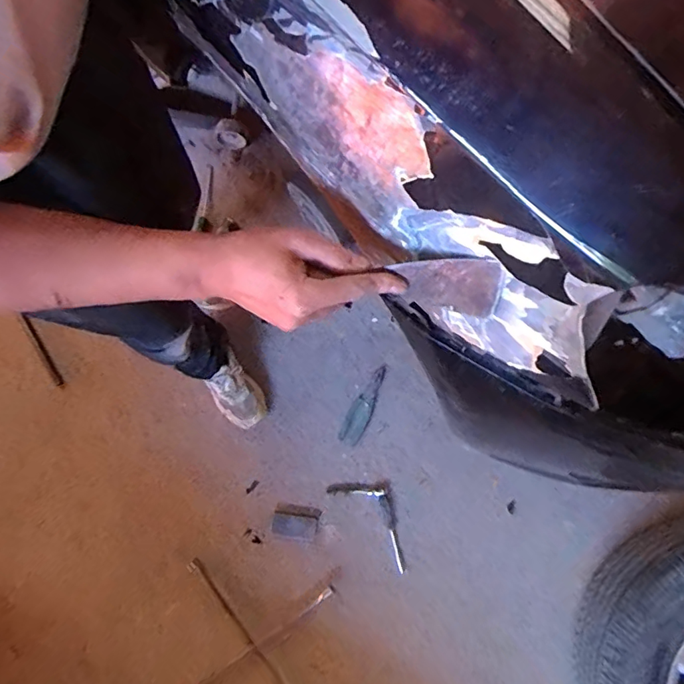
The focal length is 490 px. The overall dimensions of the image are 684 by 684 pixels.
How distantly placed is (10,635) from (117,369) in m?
0.639

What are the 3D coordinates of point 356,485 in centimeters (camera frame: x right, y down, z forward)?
(3.7, 35.9, 123.7)

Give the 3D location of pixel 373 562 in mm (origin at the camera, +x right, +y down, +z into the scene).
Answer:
(77, 538, 1207)

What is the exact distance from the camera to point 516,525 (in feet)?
3.998

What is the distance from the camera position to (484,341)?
457 mm

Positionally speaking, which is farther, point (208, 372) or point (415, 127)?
point (208, 372)

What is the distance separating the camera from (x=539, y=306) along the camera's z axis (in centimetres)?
38.4

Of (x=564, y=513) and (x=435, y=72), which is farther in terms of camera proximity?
(x=564, y=513)

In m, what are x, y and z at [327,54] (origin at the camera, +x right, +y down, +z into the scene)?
(-0.010, -0.198, 0.341)

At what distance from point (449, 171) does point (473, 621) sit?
119.2 cm

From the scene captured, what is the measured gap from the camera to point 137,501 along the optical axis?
4.117 feet

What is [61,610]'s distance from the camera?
1159 mm

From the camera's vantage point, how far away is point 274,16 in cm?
34.8

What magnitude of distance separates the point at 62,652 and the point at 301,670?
537 millimetres

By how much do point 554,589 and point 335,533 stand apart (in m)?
0.536

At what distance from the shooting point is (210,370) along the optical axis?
113.2 cm

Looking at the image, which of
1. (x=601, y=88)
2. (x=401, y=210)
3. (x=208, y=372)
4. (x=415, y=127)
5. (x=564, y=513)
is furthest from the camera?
(x=564, y=513)

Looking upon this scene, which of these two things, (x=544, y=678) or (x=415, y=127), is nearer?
(x=415, y=127)

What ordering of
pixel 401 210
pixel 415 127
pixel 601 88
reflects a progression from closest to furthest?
1. pixel 601 88
2. pixel 415 127
3. pixel 401 210

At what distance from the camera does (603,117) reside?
29.8 centimetres

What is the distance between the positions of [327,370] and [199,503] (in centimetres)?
46.9

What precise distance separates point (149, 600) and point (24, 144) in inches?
44.49

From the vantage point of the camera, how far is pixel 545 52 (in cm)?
29.5
